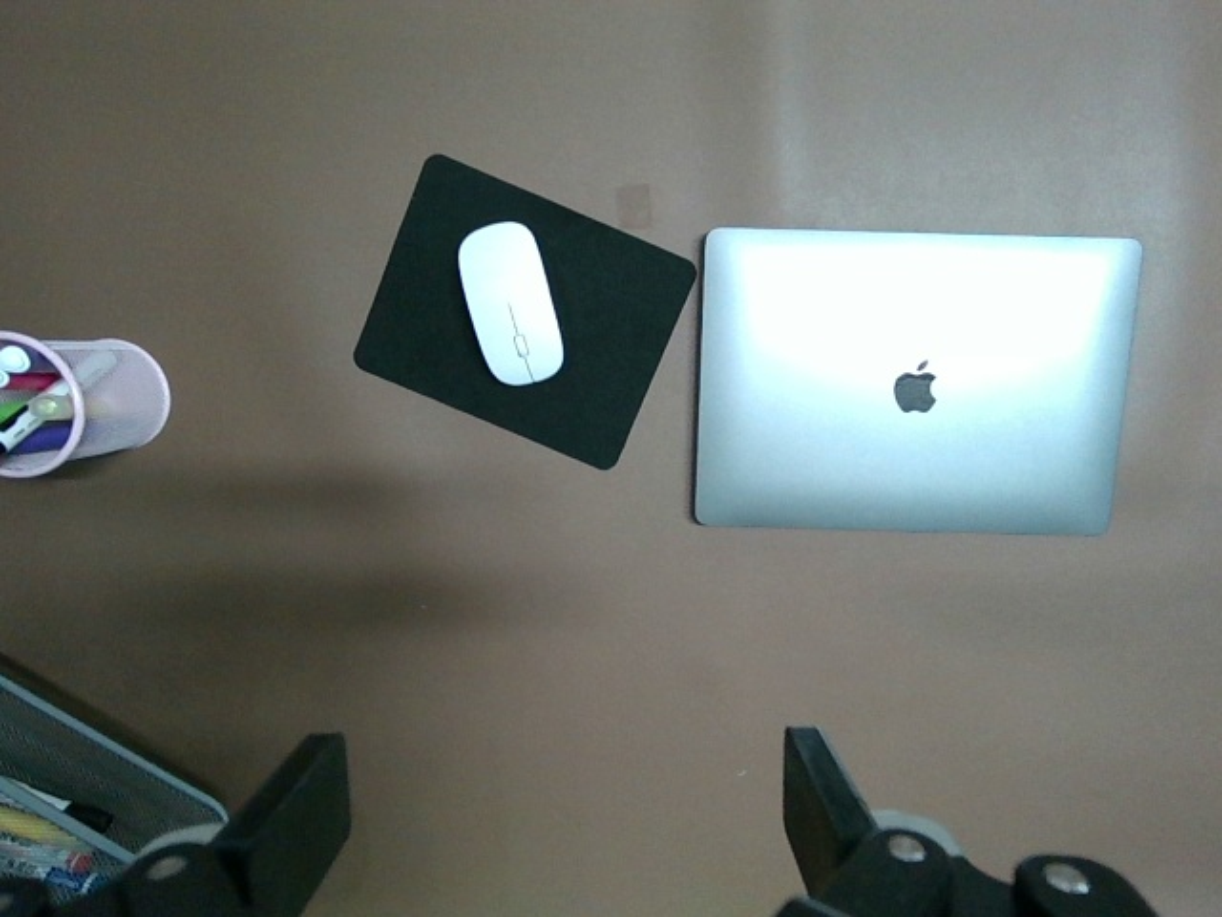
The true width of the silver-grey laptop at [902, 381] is 20.9 centimeters.
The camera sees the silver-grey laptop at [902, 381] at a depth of 52.2 centimeters.
